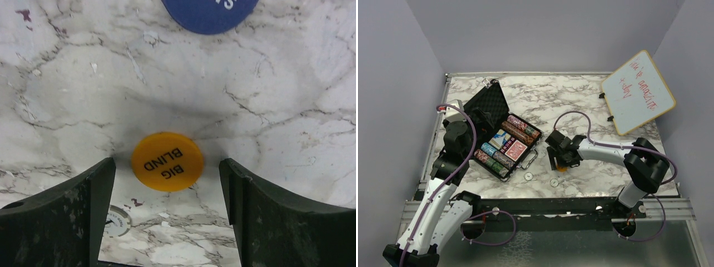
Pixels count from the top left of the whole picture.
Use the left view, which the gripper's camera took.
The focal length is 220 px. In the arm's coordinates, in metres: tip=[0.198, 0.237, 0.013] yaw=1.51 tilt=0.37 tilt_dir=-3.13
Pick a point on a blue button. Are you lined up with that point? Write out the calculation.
Blue button: at (210, 14)
Where the gripper would land: (171, 163)
Gap right in the image ≈ 0.023 m
Gap up in the image ≈ 0.089 m
Image right, in the arm's axes = (cos(yaw), sin(yaw)) = (cos(1.51), sin(1.51)) = (0.061, 0.998)
Image up, in the arm's axes = (-sin(yaw), cos(yaw)) = (-0.998, 0.061)
Move = gap right × image right + gap up × image up = 0.023 × (0.061, 0.998) + 0.089 × (-0.998, 0.061) = (-0.087, 0.028) m
Target = tip + move = (0.198, 0.237) + (-0.087, 0.028) = (0.111, 0.265) m
Distance to move = √((-0.087)² + 0.028²) = 0.091 m
Lined up (within 0.02 m)? 0.091 ≥ 0.02, so no
